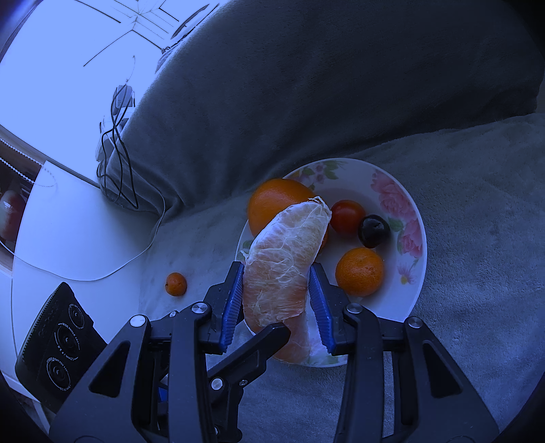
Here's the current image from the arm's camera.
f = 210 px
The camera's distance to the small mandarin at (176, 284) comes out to 30.4 cm.
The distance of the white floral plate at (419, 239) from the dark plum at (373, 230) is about 3.6 cm.
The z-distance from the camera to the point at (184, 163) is 29.2 cm.
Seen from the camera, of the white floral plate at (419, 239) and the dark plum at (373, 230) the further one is the dark plum.
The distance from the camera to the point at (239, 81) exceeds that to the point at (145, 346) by 11.1 cm.
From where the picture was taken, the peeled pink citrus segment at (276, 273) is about 11.6 cm away.
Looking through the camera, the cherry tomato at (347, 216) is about 15.7 cm away.
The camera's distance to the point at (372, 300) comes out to 13.5 cm.
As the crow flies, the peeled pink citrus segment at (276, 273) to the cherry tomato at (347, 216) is 7.6 cm.
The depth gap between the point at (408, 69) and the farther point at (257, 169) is 17.3 cm.
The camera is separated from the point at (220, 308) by 8.1 cm.
